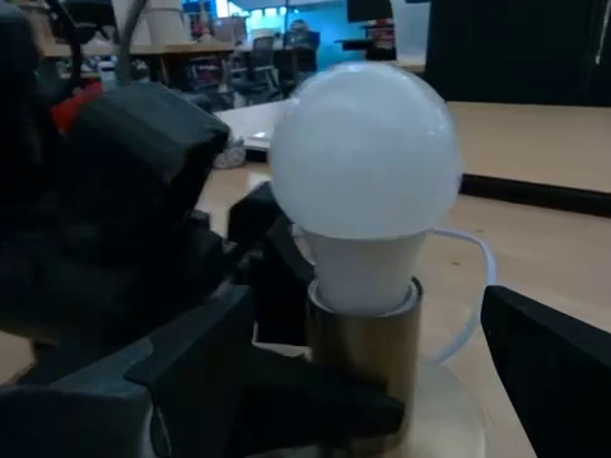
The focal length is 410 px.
Going by depth from the camera, is the point at (322,326) the nearer one relative to the point at (63,389)? Answer yes or no. -> no
Going by depth from the camera, is the point at (405,41) the nearer one relative to the point at (121,102)? Answer yes or no. -> no
Going by depth from the camera, is the point at (556,437) the nearer one relative to the point at (393,96)? Answer yes or no. -> yes
